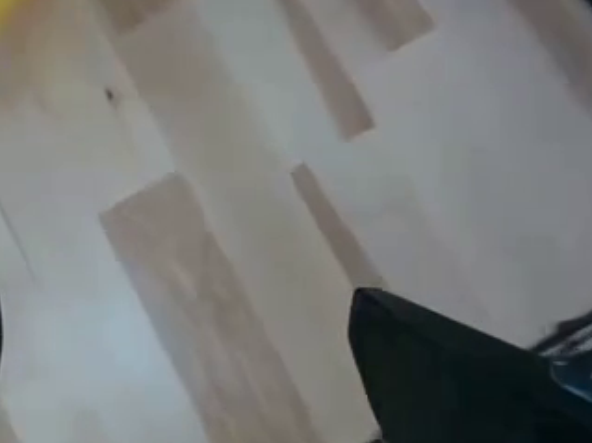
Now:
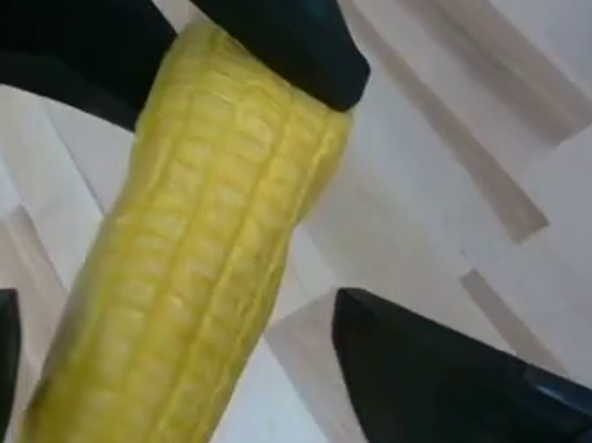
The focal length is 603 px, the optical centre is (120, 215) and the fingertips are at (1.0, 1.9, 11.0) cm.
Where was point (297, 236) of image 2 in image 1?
[139, 111]
